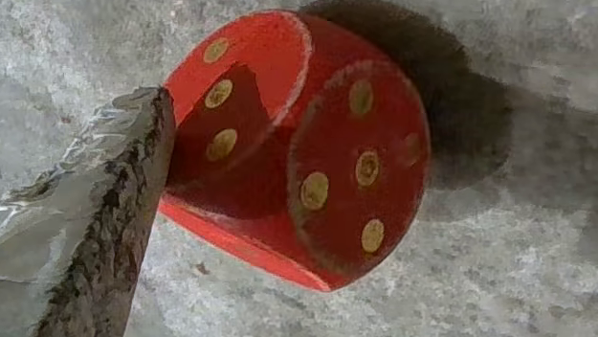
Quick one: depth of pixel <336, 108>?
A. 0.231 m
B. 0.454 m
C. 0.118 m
C. 0.118 m

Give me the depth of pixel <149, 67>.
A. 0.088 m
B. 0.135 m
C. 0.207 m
C. 0.207 m

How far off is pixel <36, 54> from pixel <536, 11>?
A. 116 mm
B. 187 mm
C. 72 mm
B. 187 mm

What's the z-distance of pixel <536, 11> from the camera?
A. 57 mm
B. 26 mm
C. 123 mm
C. 123 mm

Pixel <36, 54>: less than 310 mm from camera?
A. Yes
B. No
A. Yes

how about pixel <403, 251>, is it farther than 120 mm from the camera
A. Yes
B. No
A. Yes

